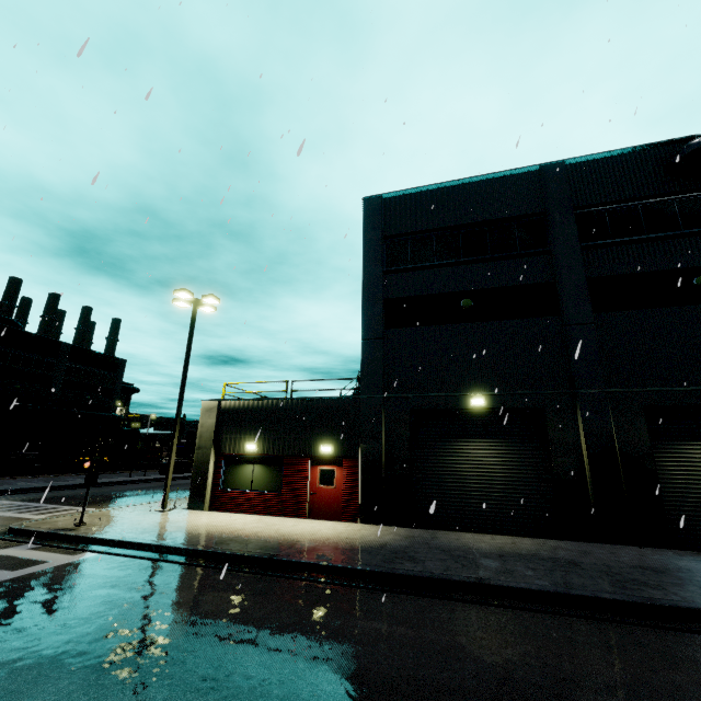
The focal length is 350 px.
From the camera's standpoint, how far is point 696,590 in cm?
731

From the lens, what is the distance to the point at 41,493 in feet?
72.4

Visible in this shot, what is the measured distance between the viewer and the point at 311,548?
32.4 feet

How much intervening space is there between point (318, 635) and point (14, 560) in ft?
29.3

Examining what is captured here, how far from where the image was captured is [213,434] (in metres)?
16.4

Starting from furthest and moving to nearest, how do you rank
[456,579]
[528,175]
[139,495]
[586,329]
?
[139,495]
[528,175]
[586,329]
[456,579]

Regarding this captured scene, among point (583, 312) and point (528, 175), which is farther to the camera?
point (528, 175)

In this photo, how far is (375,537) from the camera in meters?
11.4

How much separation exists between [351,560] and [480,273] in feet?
39.3

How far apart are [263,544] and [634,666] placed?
331 inches

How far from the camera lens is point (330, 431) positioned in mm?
15023

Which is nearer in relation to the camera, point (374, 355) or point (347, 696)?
point (347, 696)

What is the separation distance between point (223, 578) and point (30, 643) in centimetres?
353

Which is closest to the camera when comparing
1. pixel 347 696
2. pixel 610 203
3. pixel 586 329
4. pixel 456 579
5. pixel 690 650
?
pixel 347 696

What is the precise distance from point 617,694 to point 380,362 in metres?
11.4

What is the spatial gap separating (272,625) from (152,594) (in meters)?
2.98

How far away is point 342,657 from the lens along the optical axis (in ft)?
16.8

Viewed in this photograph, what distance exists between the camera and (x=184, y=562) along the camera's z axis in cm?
905

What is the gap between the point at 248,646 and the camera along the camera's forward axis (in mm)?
5344

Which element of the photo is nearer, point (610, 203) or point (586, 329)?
point (586, 329)

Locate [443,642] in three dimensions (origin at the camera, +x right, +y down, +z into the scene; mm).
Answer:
(1478, 4662, 5598)

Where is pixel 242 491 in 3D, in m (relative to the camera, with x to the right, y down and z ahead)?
(-4.74, 6.19, 15.41)

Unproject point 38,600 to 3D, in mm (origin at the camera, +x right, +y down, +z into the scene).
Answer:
(-6019, 4834, 6770)
